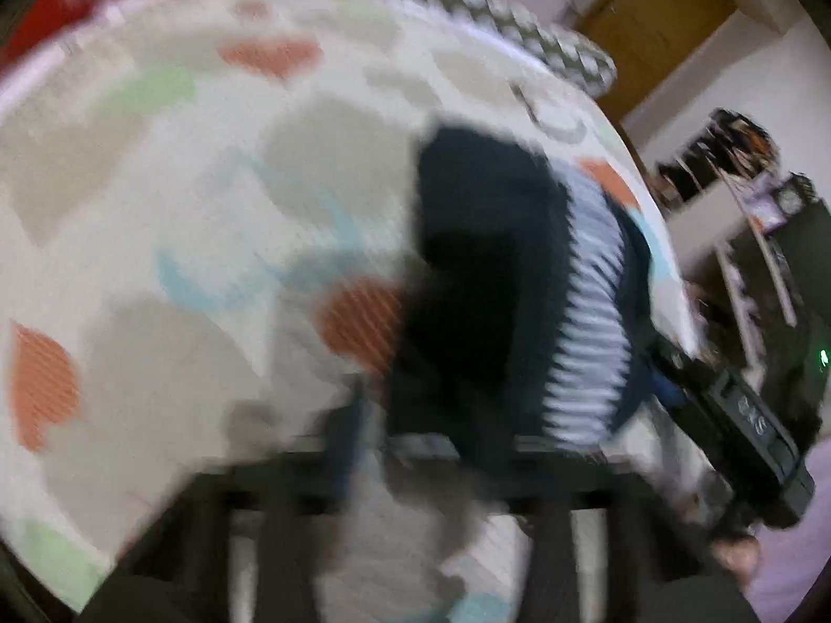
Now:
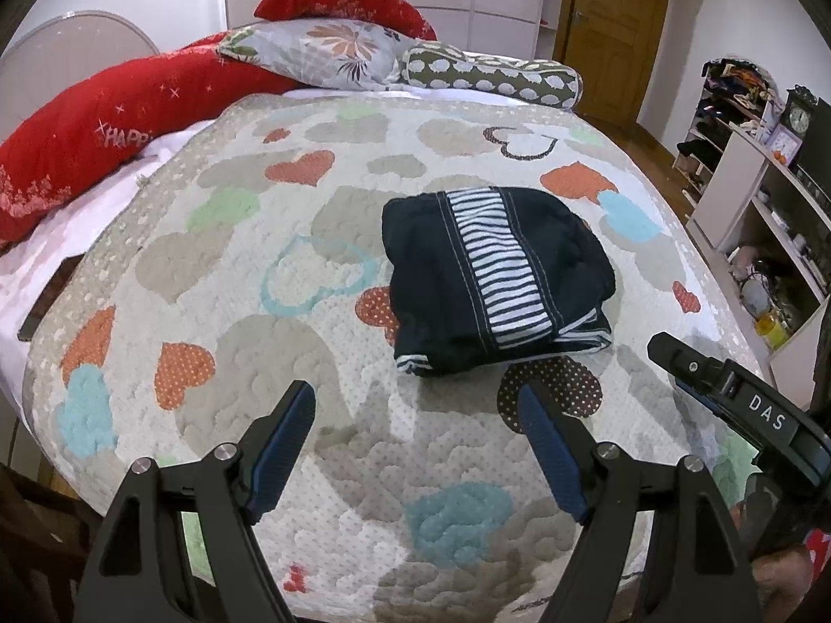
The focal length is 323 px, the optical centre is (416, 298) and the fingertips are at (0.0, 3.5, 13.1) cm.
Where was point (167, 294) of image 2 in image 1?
[31, 228]
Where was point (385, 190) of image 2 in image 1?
[385, 115]
